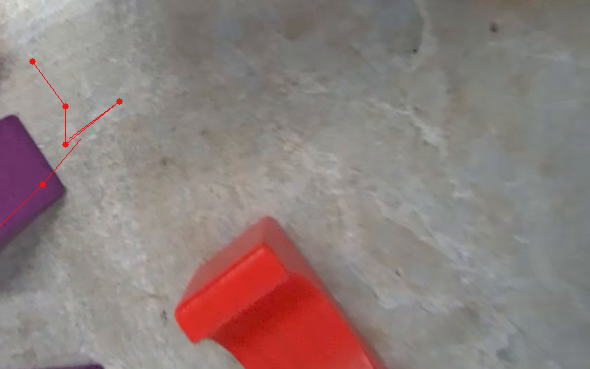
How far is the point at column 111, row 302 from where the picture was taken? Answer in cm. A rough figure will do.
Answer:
About 14 cm from the camera.
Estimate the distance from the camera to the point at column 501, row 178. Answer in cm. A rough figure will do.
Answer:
The point at column 501, row 178 sits about 14 cm away.
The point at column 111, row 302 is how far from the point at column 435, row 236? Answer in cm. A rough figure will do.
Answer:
The distance is about 9 cm.
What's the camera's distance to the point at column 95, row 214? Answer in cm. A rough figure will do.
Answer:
It's 13 cm away.
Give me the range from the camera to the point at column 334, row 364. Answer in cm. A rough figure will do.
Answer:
That's 13 cm.
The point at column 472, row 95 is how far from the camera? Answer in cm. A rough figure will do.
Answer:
That's 13 cm.
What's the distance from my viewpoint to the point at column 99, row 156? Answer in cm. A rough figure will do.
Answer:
Estimated at 13 cm.
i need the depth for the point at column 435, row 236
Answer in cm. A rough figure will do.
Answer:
About 14 cm from the camera.
